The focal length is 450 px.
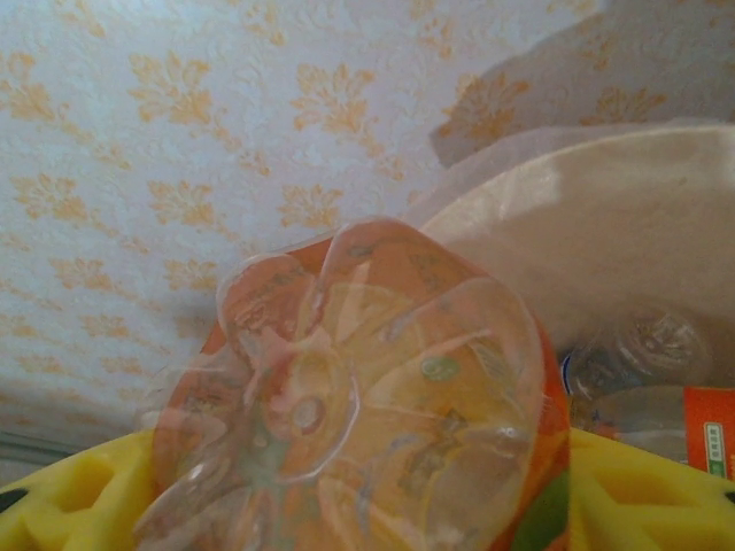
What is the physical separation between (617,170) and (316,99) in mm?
172

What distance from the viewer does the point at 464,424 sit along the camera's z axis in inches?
2.75

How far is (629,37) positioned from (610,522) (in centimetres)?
27.4

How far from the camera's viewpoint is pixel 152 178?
0.315 meters

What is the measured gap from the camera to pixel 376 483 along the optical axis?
6.5 centimetres

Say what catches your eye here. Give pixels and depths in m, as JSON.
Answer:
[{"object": "orange bottle", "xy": [368, 402], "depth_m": 0.073}]

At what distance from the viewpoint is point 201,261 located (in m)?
0.391

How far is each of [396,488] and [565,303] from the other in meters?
0.273

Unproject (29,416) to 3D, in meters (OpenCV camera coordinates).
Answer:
(-0.507, 0.213, 0.657)

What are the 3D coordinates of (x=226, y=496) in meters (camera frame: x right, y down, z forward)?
(-0.022, 0.034, 0.067)

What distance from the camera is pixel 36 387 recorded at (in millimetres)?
582

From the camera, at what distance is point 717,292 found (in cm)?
25.7

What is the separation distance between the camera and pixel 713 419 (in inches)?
8.62

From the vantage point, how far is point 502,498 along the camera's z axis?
6.5 cm

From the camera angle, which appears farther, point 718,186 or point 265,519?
point 718,186

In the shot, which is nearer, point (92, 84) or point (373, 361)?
point (373, 361)

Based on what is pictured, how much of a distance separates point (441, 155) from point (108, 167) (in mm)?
230

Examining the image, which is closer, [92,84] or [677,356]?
[92,84]
